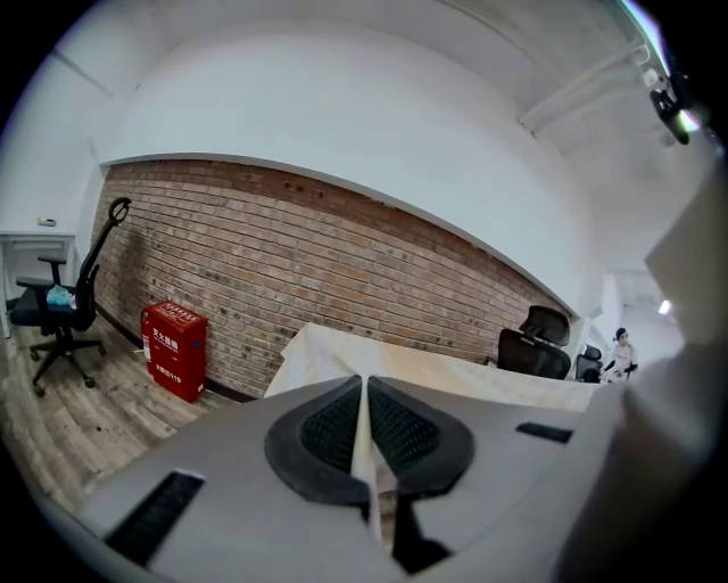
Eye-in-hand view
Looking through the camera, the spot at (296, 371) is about 38.6 cm away.
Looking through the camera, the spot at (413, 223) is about 93.4 cm away.
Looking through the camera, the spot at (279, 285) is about 87.2 cm away.
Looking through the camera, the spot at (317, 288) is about 90.4 cm away.
